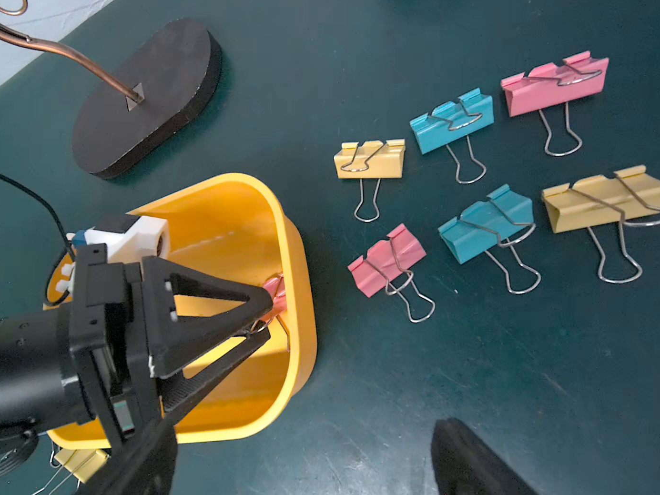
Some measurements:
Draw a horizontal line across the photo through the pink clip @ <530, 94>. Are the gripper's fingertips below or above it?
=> In the photo, the gripper's fingertips are below the pink clip @ <530, 94>.
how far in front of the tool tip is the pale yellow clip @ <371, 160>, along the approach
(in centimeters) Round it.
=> Approximately 20 centimeters.
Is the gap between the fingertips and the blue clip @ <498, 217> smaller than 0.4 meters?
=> yes
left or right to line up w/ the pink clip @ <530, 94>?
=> That's right.
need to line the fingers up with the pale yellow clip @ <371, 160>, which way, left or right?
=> Right, as far as I can tell.
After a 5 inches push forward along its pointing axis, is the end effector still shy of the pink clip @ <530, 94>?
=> yes
